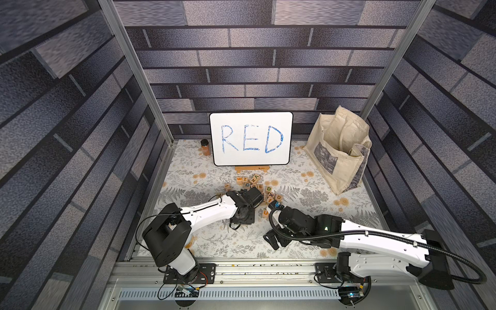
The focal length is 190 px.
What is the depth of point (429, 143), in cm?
70.4
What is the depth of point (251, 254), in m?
0.806
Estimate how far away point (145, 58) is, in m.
0.871
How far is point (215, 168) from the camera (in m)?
1.092
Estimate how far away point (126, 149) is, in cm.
83.9
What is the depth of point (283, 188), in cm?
101.4
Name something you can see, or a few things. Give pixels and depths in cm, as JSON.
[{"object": "whiteboard with RED writing", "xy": [238, 138], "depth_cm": 97.9}, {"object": "beige canvas tote bag", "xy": [338, 143], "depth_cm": 105.5}, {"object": "aluminium rail base", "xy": [394, 285], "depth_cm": 76.4}, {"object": "small brown spice jar", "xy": [205, 147], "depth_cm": 110.0}, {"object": "wooden whiteboard stand", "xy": [238, 168], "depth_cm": 104.7}]
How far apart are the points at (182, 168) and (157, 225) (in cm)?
66.3
